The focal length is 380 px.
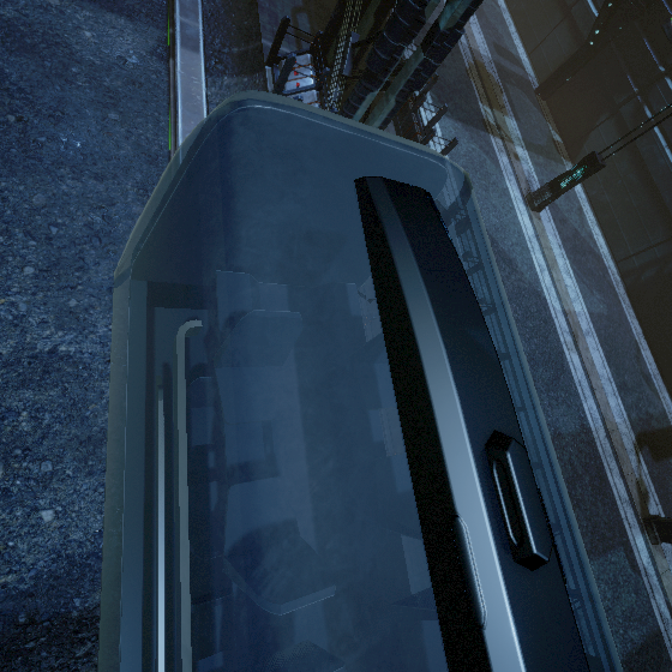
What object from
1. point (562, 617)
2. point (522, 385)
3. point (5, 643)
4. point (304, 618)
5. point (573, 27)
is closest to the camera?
point (562, 617)

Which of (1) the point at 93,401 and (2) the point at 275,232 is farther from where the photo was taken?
(1) the point at 93,401

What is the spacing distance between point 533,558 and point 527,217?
14256 mm

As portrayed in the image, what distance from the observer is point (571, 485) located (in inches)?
388

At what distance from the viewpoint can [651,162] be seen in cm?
1437

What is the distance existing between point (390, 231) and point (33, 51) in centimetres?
1028

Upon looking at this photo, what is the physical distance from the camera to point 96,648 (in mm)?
5615

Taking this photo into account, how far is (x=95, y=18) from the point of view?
28.9 feet

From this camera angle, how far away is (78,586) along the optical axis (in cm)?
572

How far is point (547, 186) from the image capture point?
13059mm

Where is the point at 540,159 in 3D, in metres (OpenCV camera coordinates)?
(8.54, -7.41, 15.57)

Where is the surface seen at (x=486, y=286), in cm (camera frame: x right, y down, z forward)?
(433, -145, 1088)

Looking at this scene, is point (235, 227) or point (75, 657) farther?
point (75, 657)

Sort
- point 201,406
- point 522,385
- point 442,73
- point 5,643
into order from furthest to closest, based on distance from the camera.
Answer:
1. point 442,73
2. point 522,385
3. point 5,643
4. point 201,406

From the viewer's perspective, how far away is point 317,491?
3.42 metres

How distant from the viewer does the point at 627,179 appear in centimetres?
1526

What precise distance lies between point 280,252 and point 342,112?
596cm

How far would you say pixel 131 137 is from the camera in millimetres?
8296

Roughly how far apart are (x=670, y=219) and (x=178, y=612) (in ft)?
61.9

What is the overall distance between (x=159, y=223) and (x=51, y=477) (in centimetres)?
490

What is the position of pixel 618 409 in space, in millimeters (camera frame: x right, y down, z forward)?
(8965, 2312, 12102)

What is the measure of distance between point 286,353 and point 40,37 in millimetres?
10129

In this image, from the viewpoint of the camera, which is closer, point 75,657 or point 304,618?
point 304,618
